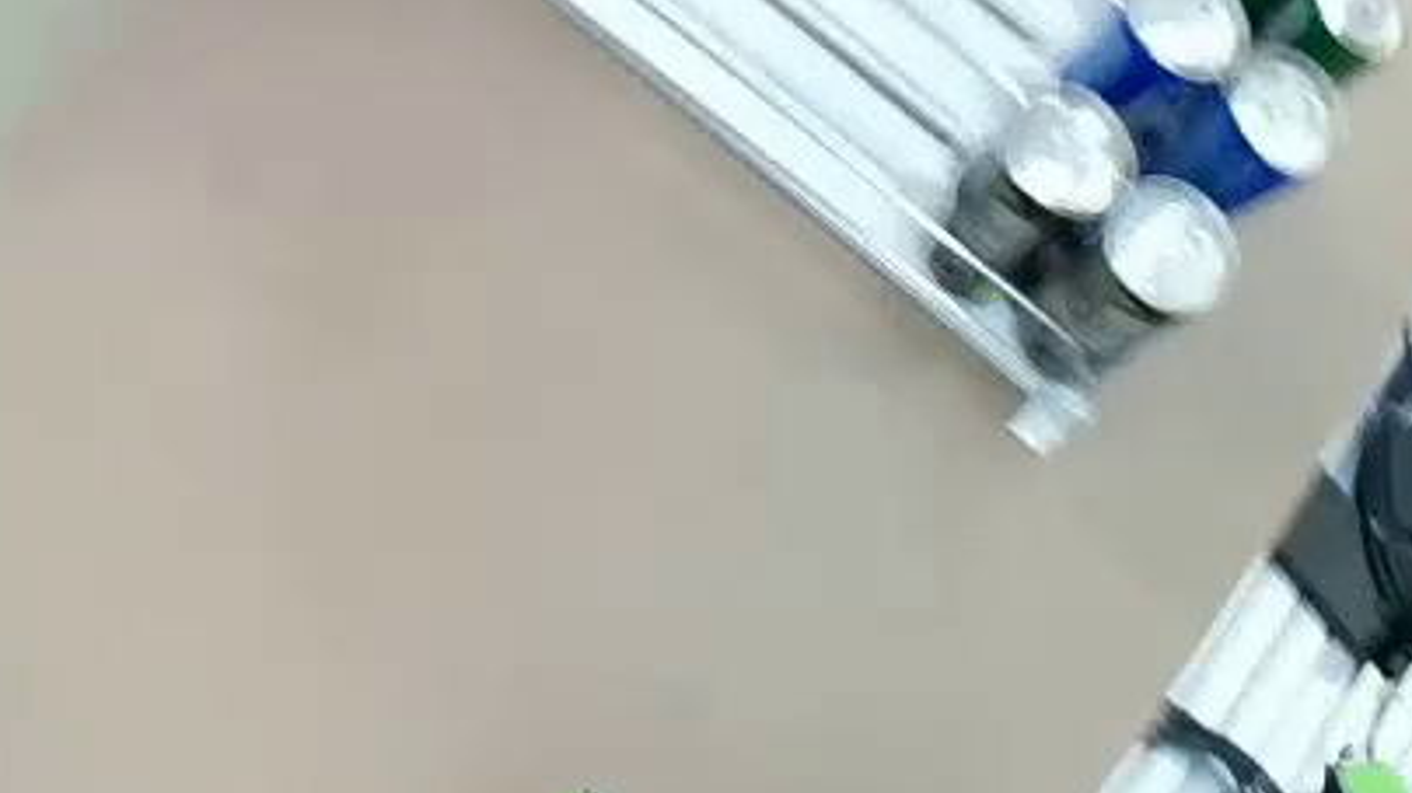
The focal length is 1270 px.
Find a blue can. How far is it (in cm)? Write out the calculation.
Position in the image: (1270, 134)
Edges: (1215, 100), (1294, 179)
Size in pixels = sqrt((1294 - 1215)^2 + (179 - 100)^2) = 112 px
True size ≈ 4.2 cm
Distance from the camera = focal length * true size / size in pixels = 1270 * 4.2 / 112 = 47.6 cm
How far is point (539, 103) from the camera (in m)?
0.541
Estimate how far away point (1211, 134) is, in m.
0.471
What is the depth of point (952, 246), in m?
0.514
